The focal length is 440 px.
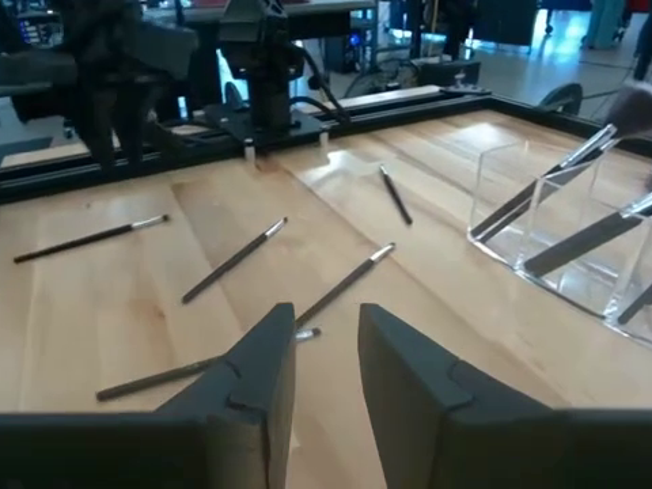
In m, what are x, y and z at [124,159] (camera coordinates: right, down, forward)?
(-0.243, -0.103, 0.512)

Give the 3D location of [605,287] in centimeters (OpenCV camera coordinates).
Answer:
(20.1, 3.1, 33.5)

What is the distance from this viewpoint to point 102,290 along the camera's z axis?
329 mm

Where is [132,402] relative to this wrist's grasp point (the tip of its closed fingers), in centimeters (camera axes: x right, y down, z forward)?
(-11.2, 7.2, 13.3)

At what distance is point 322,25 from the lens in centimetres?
91.3

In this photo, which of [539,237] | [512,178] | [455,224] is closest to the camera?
[539,237]

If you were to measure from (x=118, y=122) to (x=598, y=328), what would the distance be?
0.418 meters

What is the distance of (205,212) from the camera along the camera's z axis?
0.436m

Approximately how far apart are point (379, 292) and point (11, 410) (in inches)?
9.65

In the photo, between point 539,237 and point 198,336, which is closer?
point 198,336

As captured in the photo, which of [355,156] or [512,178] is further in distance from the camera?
[355,156]

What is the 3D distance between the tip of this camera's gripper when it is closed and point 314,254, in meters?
0.264

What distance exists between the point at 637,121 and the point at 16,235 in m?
0.522

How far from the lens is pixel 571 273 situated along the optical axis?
0.346m

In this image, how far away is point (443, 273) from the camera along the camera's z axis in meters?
0.349

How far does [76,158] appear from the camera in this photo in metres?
0.513

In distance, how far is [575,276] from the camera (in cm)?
34.5

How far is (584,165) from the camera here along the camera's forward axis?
335mm

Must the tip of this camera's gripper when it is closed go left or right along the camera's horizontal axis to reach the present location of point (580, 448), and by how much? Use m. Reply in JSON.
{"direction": "right", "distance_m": 0.022}

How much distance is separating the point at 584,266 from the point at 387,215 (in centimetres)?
16.6

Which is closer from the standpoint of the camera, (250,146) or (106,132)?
(106,132)

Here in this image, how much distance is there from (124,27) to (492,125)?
1.670 ft

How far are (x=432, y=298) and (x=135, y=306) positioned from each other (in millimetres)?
218

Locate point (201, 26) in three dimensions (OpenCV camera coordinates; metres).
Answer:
(-0.230, -0.402, 0.793)

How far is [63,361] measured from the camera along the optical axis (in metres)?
0.267

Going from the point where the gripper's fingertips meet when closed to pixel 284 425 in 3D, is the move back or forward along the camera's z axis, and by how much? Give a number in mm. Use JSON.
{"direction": "back", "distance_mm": 26}

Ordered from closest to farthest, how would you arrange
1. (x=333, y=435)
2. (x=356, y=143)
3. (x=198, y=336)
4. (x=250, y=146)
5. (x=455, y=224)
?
(x=333, y=435), (x=198, y=336), (x=455, y=224), (x=250, y=146), (x=356, y=143)
